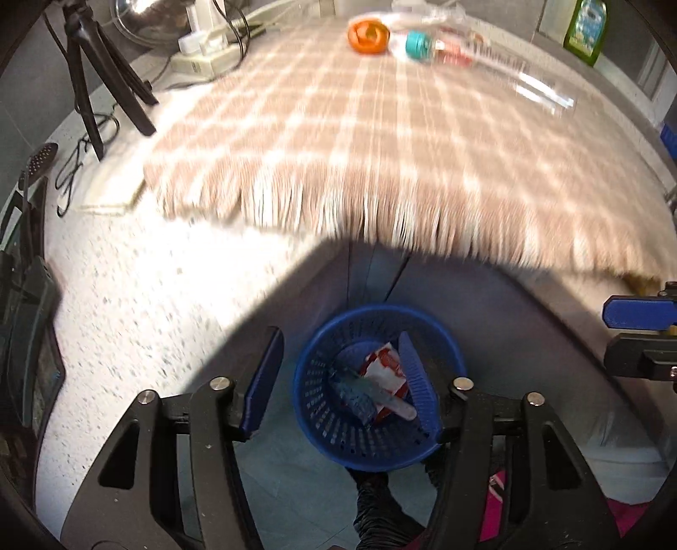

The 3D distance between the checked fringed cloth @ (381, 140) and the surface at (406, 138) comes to 18 millimeters.
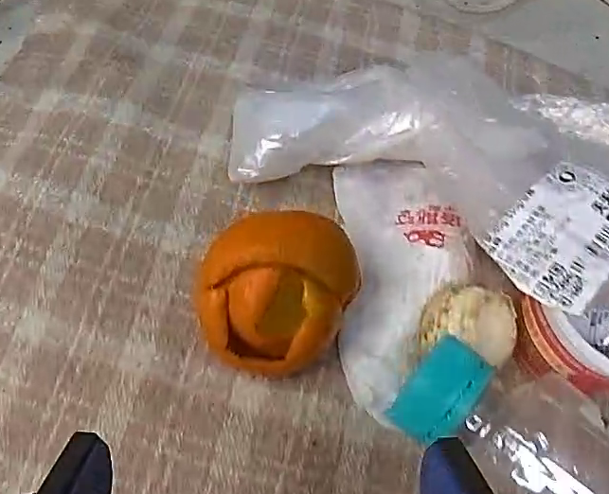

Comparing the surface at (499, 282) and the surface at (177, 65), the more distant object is the surface at (177, 65).
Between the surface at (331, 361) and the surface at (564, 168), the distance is 105 millimeters.
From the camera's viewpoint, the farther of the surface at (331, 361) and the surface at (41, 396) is the surface at (331, 361).
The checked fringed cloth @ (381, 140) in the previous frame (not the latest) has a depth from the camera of 147 millimeters.
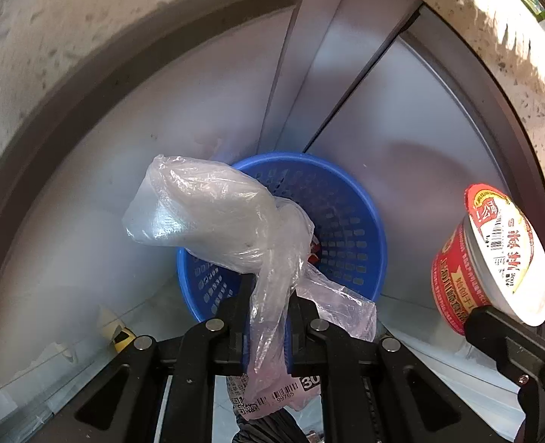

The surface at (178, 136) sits 133 millimeters from the camera.
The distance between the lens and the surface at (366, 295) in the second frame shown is 202 millimeters.
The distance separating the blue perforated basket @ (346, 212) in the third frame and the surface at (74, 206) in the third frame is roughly 318 millimeters.
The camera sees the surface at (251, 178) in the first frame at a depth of 131 millimeters.
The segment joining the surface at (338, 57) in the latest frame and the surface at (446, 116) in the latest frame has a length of 101 millimeters.
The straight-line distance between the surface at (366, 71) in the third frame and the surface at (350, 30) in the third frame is 38 millimeters.
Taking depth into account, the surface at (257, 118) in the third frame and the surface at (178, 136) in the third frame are 104 millimeters apart.
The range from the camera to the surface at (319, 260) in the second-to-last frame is 169 millimeters.
